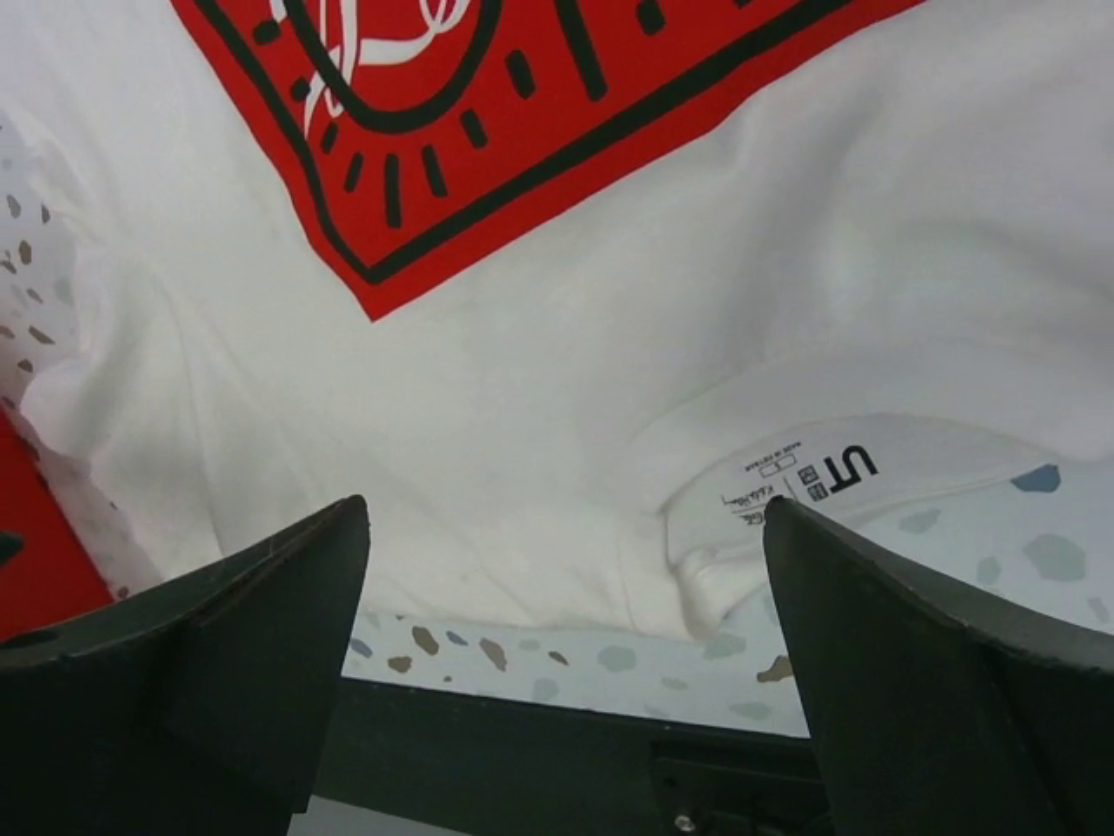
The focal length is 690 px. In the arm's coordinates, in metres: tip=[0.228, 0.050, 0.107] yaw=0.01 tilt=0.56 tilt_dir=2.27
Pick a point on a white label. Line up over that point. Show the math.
White label: pixel (801, 479)
Where the gripper would land: (676, 363)
Error right in the image ~ 0.046 m
Error up in the image ~ -0.036 m
Image right, in the arm's axes = (cos(yaw), sin(yaw)) = (cos(0.01), sin(0.01)) = (1.000, 0.010)
Image up, in the arm's axes = (-sin(yaw), cos(yaw)) = (-0.010, 1.000)
Move = error right * image right + error up * image up = 0.046 * (1.000, 0.010) + (-0.036) * (-0.010, 1.000) = (0.046, -0.036) m
Target = tip + move = (0.228, 0.050) + (0.046, -0.036) = (0.274, 0.014) m
Distance to move = sqrt(0.046**2 + (-0.036)**2) = 0.058 m
Lined up to begin with (within 0.02 m)? 0.058 >= 0.02, so no
